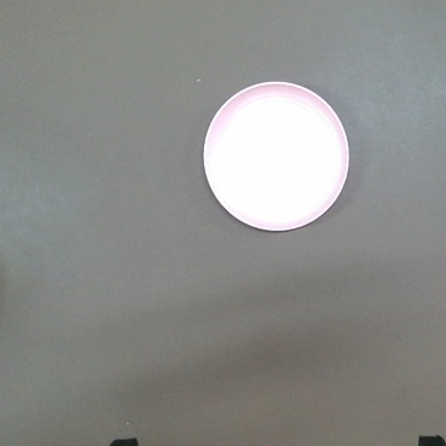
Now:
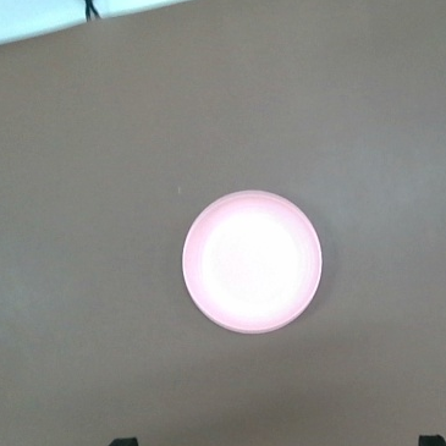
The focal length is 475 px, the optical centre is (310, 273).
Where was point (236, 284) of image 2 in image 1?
[259, 181]
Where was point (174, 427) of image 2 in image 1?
[198, 325]
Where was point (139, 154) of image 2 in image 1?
[155, 39]
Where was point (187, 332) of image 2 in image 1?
[209, 231]
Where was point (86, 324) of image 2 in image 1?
[106, 222]
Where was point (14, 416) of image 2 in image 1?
[40, 313]
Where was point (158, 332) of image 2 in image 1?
[180, 231]
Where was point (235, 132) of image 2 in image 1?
[257, 14]
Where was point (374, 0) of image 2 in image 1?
out of view
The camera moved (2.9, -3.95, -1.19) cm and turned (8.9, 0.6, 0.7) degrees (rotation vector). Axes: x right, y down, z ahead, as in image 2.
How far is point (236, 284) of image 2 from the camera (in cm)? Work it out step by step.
In image 1: (259, 181)
Lens distortion: small
With the camera's turn undone = (259, 181) rotated by (-8.9, -0.6, -0.7) degrees = (254, 256)
Shift in y = 256 − 284 = -28 px
Pixels from centre = 256 − 273 = -17 px
Depth = (focal length × move down − pixels from centre × move ahead) / shift = (475 × (-3.95) − (-17) × (-1.19)) / (-28) = (-1876.25 − 20.23) / (-28) = -1896.48 / (-28) = 67.7 cm
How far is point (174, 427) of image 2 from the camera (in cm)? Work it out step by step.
In image 1: (198, 325)
Lens distortion: small
With the camera's turn undone = (198, 325) rotated by (-8.9, -0.6, -0.7) degrees = (190, 403)
Shift in y = 403 − 427 = -24 px
Pixels from centre = 403 − 273 = 130 px
Depth = (focal length × move down − pixels from centre × move ahead) / shift = (475 × (-3.95) − 130 × (-1.19)) / (-24) = (-1876.25 − (-154.7)) / (-24) = -1721.55 / (-24) = 71.7 cm
